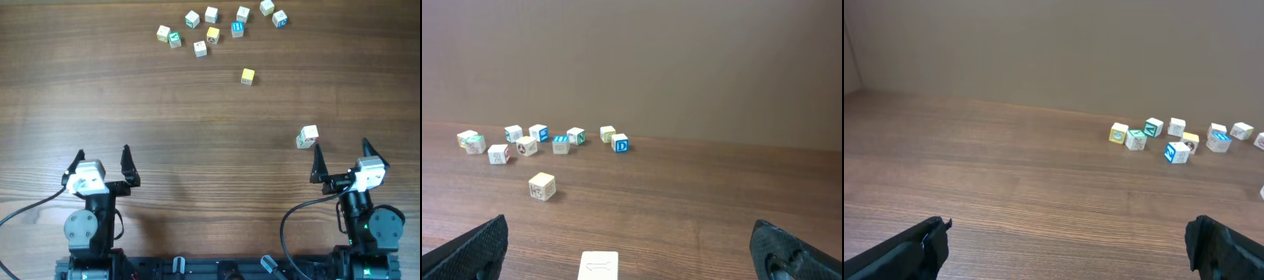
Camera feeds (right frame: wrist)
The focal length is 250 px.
Lateral offset, tool tip to the wrists at [1226, 252] in cm? Answer: right: 4.8 cm
